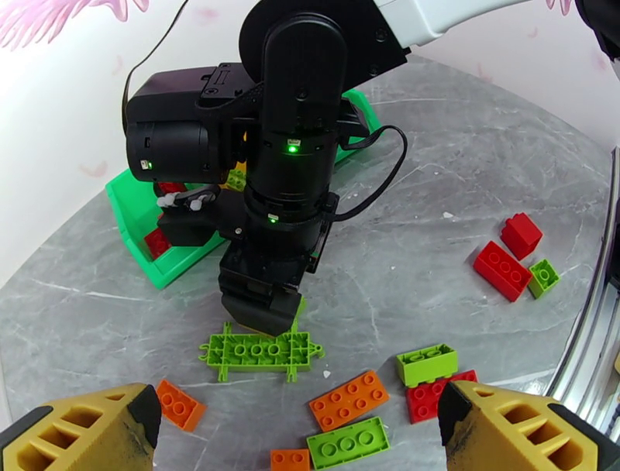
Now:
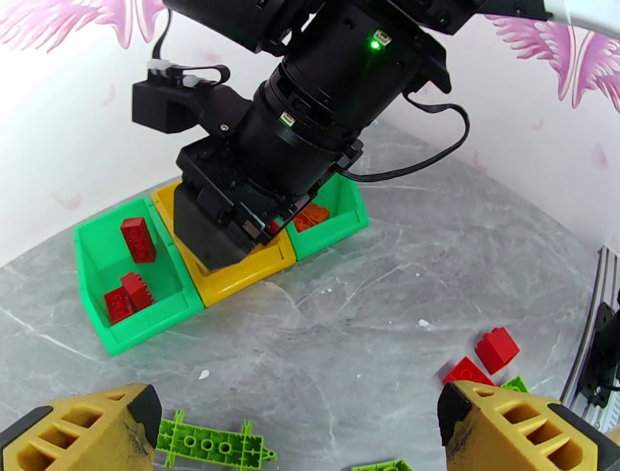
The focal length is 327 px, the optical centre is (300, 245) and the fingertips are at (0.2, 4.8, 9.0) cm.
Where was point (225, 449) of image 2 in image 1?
[274, 351]
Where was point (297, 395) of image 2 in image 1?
[337, 292]
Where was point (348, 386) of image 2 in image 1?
[384, 278]
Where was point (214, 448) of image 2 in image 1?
[263, 352]
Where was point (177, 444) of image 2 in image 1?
[228, 356]
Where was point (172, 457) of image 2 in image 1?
[225, 369]
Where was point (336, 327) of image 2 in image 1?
[366, 226]
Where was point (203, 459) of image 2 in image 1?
[254, 365]
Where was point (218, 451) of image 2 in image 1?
[268, 354]
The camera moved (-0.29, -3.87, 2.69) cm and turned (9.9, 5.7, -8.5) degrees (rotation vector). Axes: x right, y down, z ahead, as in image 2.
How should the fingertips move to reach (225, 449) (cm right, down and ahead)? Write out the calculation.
In image 1: (274, 351)
Lens distortion: too large to triangulate
Depth by eye ~ 23.5 cm
Right of the camera ~ -6.5 cm
Down from the camera ~ 17.7 cm
From the fingertips = (right, down, depth) - fingertips = (-6.5, 17.7, 23.5) - (0.2, 4.8, 9.0) = (-6.7, 12.9, 14.5) cm
Would the fingertips close on that exact spot? no
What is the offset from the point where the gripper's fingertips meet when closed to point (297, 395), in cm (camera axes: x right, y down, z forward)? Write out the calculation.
In image 1: (337, 292)
Lens distortion: too large to triangulate
Depth by eye ~ 29.2 cm
Right of the camera ~ -0.3 cm
Down from the camera ~ 14.5 cm
From the fingertips = (right, down, depth) - fingertips = (-0.3, 14.5, 29.2) - (0.2, 4.8, 9.0) = (-0.5, 9.7, 20.2) cm
Would the fingertips close on that exact spot? no
